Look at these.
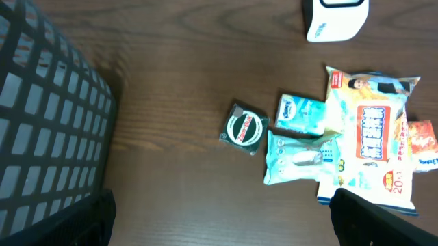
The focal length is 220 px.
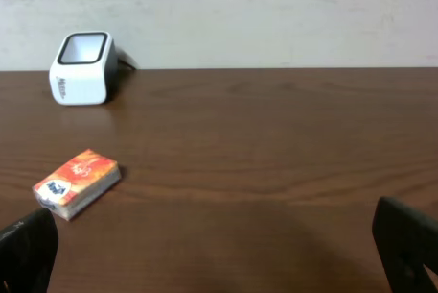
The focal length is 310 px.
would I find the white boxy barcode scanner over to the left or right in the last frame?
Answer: left
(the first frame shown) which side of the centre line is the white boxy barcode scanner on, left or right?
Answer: right
